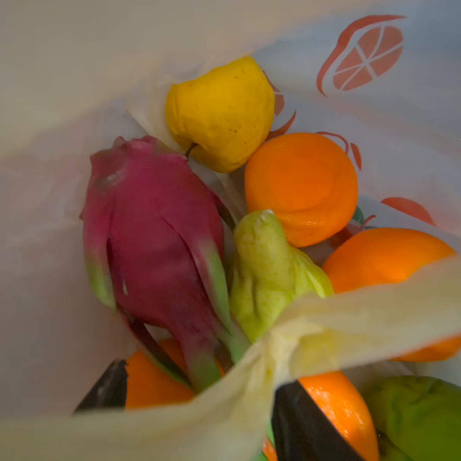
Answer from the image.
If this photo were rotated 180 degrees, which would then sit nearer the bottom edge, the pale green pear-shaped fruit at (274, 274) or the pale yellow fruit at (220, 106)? the pale yellow fruit
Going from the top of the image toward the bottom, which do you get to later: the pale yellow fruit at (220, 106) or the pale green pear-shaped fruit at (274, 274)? the pale green pear-shaped fruit
